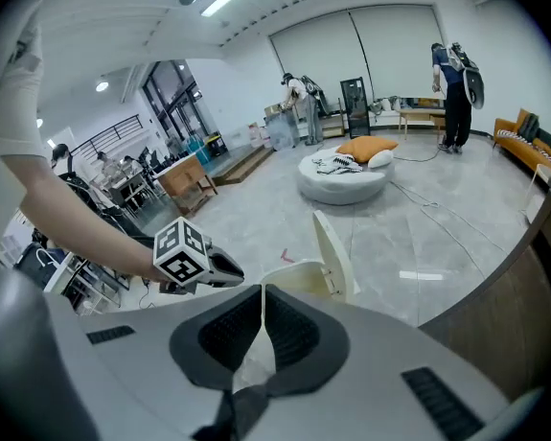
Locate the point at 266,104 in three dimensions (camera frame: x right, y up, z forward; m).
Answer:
(-0.171, 2.767, 2.883)

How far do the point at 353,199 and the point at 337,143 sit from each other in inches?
72.96

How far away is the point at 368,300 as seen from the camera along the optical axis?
0.627m

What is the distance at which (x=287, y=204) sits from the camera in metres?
1.442

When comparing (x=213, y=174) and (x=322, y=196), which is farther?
(x=213, y=174)

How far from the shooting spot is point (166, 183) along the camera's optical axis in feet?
5.389

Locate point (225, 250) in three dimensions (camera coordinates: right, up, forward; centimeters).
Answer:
(-43.8, -26.9, 122.4)

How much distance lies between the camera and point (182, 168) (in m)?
1.716

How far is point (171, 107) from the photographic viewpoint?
4.081 m

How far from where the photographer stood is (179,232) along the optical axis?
0.652 ft

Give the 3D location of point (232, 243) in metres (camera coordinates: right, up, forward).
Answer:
(-0.390, -0.206, 1.274)

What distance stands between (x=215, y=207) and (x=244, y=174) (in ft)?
2.736

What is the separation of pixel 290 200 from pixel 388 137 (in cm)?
224.2

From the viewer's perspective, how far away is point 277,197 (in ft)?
5.278

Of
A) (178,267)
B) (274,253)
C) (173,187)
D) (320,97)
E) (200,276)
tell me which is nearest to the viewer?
(178,267)

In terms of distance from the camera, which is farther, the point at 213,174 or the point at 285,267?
the point at 213,174

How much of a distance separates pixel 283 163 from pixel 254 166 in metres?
0.586

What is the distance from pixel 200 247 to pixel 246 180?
2232 millimetres

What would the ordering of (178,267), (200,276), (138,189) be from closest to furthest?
(178,267) → (200,276) → (138,189)

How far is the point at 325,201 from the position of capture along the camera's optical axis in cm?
120.9

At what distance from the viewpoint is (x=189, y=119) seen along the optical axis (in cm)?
425.7

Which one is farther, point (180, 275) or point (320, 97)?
point (320, 97)

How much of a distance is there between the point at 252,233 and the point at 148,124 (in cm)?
828.1
